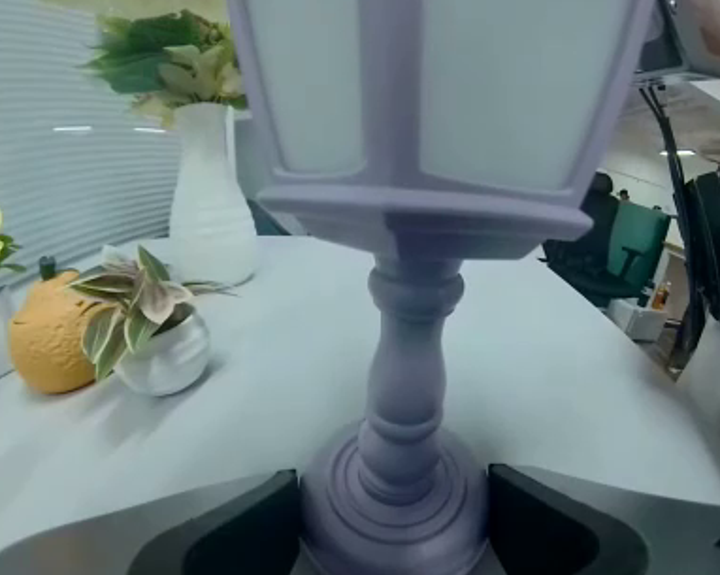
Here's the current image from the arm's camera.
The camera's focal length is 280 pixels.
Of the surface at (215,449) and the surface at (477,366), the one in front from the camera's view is the surface at (215,449).
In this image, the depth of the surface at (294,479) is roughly 8.5 cm.
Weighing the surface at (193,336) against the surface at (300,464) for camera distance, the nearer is the surface at (300,464).
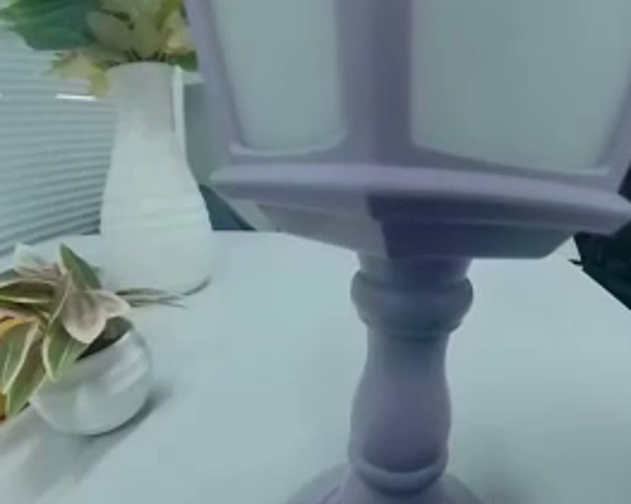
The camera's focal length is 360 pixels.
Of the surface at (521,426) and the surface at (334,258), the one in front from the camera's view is the surface at (521,426).
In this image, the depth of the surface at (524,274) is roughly 38.8 cm.
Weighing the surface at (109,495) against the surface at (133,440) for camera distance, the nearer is the surface at (109,495).
